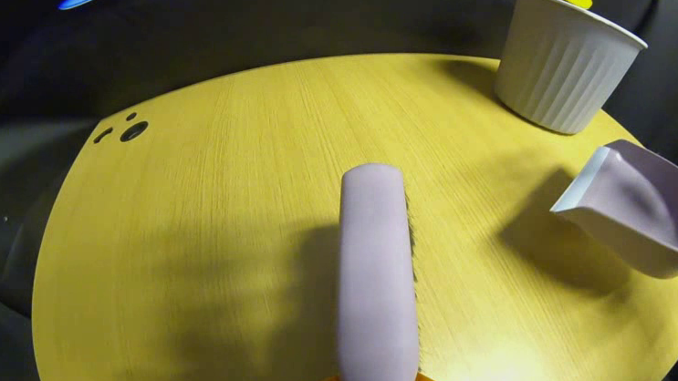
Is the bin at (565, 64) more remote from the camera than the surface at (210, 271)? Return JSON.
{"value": true}
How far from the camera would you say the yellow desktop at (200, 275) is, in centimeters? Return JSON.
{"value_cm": 21.1}
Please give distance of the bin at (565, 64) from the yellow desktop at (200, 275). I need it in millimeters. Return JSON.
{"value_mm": 469}
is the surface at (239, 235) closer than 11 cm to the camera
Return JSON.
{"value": false}
